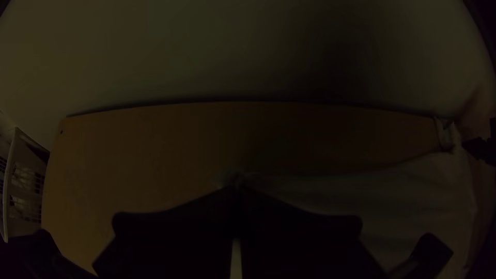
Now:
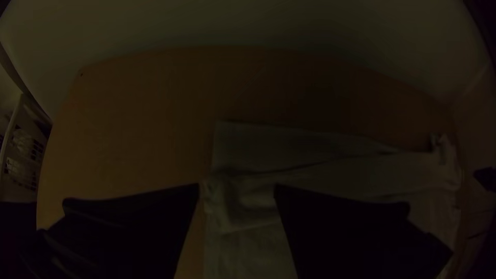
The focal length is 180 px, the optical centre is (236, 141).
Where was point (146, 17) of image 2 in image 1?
[116, 58]
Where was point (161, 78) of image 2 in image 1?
[149, 164]
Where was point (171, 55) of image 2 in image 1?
[160, 115]
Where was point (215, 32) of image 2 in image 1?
[222, 74]
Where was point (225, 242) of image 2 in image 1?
out of view
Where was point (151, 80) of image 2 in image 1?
[135, 164]
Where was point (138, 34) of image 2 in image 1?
[113, 81]
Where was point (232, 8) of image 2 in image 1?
[249, 36]
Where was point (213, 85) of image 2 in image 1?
[225, 185]
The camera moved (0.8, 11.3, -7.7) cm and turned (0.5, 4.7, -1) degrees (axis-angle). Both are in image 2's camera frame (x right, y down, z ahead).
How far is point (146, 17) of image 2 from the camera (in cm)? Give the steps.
In image 1: (116, 58)
Lens distortion: too large to triangulate
Depth ≈ 21.4 cm
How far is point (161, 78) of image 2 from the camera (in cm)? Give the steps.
In image 1: (149, 164)
Lens distortion: too large to triangulate
Depth ≈ 23.0 cm
